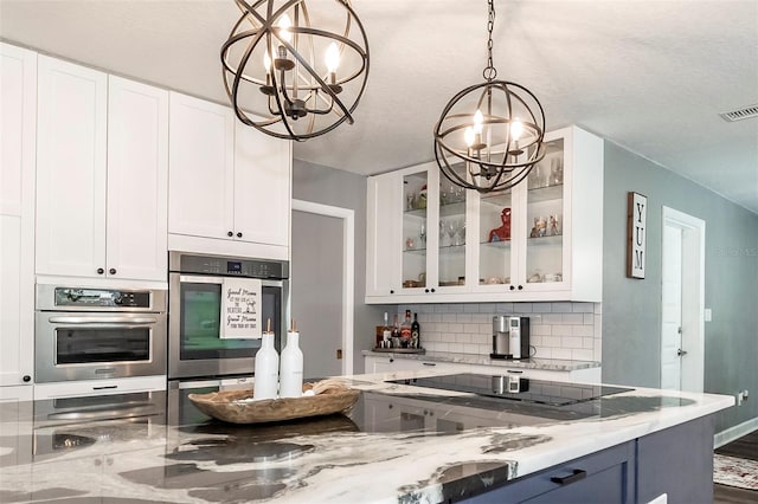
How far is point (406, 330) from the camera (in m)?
5.219
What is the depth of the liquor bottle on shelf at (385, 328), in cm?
522.7
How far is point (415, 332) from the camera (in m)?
5.281
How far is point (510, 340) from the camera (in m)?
4.332
